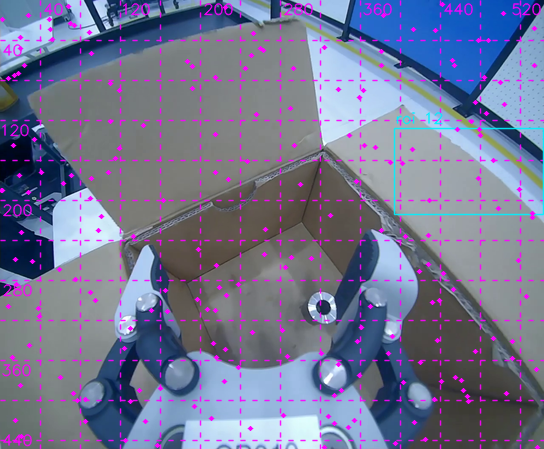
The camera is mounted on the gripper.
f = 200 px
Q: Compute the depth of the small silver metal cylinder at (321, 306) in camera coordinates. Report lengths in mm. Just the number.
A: 266
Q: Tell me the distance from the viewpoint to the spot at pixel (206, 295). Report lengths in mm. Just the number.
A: 305
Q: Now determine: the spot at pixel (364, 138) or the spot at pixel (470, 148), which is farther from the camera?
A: spot at pixel (470, 148)
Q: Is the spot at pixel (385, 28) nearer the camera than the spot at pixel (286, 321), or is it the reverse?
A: spot at pixel (286, 321)
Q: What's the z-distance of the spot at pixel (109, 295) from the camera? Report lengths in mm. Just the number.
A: 161
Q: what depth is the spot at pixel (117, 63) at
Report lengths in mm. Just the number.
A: 138
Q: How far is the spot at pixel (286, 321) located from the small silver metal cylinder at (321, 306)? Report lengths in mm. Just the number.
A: 57
